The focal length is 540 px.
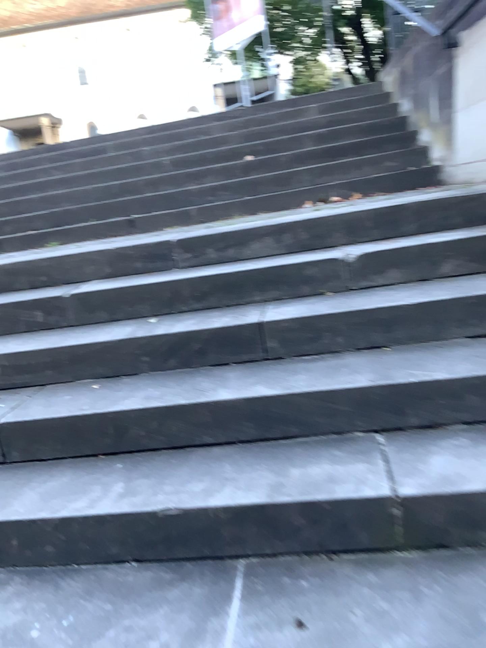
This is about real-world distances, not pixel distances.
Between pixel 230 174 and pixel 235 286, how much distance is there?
8.18 feet

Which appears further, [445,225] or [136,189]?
[136,189]

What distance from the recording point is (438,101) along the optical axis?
395cm

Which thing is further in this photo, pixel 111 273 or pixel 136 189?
pixel 136 189

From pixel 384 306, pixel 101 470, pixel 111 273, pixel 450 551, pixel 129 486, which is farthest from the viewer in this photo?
pixel 111 273

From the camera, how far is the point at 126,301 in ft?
7.50

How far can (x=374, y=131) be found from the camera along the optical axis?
177 inches

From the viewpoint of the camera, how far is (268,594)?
1218 mm

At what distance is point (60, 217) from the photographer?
4.49 meters

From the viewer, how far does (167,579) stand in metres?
1.32

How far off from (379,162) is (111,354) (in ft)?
9.63

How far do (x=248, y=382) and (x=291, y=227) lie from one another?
99 centimetres

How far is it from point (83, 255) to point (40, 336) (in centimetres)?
63

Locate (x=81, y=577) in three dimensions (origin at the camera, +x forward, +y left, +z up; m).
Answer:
(1.37, 0.41, -0.66)

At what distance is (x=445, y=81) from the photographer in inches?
149

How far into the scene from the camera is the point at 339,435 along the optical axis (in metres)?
1.58

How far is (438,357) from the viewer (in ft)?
5.54

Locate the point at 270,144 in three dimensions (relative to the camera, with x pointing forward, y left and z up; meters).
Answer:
(4.79, -0.26, 1.53)

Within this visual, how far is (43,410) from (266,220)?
1363mm

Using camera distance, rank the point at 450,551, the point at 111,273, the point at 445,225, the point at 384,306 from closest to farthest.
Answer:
the point at 450,551 → the point at 384,306 → the point at 445,225 → the point at 111,273

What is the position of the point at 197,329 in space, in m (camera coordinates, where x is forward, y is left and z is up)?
(1.94, 0.16, -0.04)

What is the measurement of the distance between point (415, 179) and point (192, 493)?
2.86m

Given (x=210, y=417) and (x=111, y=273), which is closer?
(x=210, y=417)
